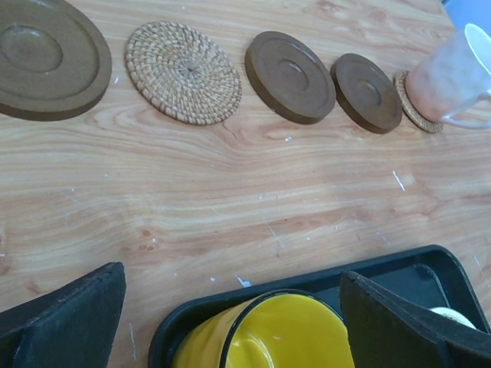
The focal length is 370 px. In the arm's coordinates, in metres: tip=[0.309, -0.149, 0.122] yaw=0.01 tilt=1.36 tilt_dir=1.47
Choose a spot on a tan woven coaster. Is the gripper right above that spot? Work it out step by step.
Tan woven coaster: at (177, 66)
Spot straight below the gripper: (163, 318)
Offset right in the picture ~ -0.010 m, ignoring height (the point only appears right of the landing spot because of the viewpoint)
Offset up in the picture ~ 0.218 m
Picture right, in the arm's axes = (cos(yaw), sin(yaw)) = (cos(0.01), sin(0.01)) = (1.000, 0.010)
Picture up, in the arm's axes = (-sin(yaw), cos(yaw)) = (-0.010, 1.000)
Move = offset right * picture right + offset up * picture up = -0.010 * (1.000, 0.010) + 0.218 * (-0.010, 1.000) = (-0.012, 0.218) m
Target = tip + move = (0.309, -0.149) + (-0.012, 0.218) = (0.297, 0.069) m
Distance to move = sqrt((-0.012)**2 + 0.218**2) = 0.218 m
Lined up (within 0.02 m)? 0.218 >= 0.02, so no
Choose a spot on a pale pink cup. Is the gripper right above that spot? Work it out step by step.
Pale pink cup: at (466, 70)
Spot straight below the gripper: (163, 318)
Offset right in the picture ~ 0.309 m
Offset up in the picture ~ 0.310 m
Picture right, in the arm's axes = (cos(yaw), sin(yaw)) = (cos(0.01), sin(0.01)) = (1.000, 0.010)
Picture up, in the arm's axes = (-sin(yaw), cos(yaw)) = (-0.010, 1.000)
Move = offset right * picture right + offset up * picture up = 0.309 * (1.000, 0.010) + 0.310 * (-0.010, 1.000) = (0.306, 0.313) m
Target = tip + move = (0.309, -0.149) + (0.306, 0.313) = (0.615, 0.164) m
Distance to move = sqrt(0.306**2 + 0.313**2) = 0.438 m
Lined up (within 0.02 m)? 0.438 >= 0.02, so no
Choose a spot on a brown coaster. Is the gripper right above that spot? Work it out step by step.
Brown coaster: at (288, 75)
Spot straight below the gripper: (163, 318)
Offset right in the picture ~ 0.107 m
Offset up in the picture ~ 0.265 m
Picture right, in the arm's axes = (cos(yaw), sin(yaw)) = (cos(0.01), sin(0.01)) = (1.000, 0.010)
Picture up, in the arm's axes = (-sin(yaw), cos(yaw)) = (-0.010, 1.000)
Move = offset right * picture right + offset up * picture up = 0.107 * (1.000, 0.010) + 0.265 * (-0.010, 1.000) = (0.104, 0.266) m
Target = tip + move = (0.309, -0.149) + (0.104, 0.266) = (0.413, 0.117) m
Distance to move = sqrt(0.104**2 + 0.266**2) = 0.286 m
Lined up (within 0.02 m)? 0.286 >= 0.02, so no
